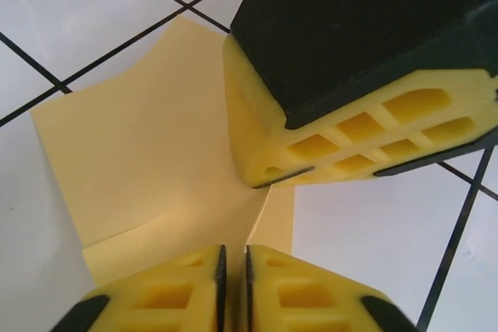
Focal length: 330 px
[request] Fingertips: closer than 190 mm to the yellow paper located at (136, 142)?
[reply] yep
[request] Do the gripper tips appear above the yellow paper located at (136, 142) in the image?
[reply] nope
